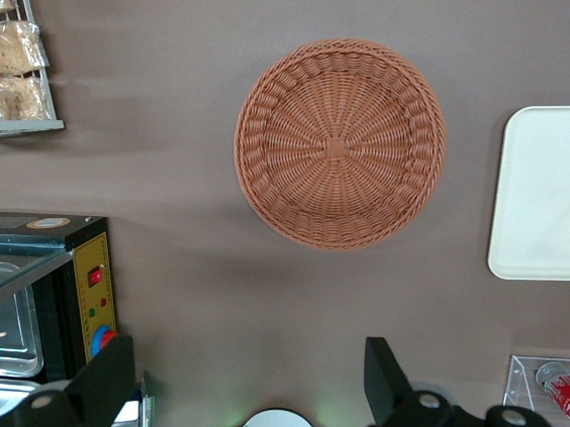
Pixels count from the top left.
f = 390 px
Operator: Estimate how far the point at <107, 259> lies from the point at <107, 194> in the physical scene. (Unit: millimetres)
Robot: 111 mm.
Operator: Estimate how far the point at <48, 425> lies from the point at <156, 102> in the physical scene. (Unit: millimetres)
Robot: 579 mm.
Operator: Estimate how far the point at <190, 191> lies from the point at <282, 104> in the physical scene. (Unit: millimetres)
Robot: 204 mm.
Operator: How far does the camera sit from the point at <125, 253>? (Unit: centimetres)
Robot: 67.5 cm.
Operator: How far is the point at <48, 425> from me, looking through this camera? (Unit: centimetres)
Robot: 9.4 cm.
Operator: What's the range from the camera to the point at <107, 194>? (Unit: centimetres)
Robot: 65.2 cm.
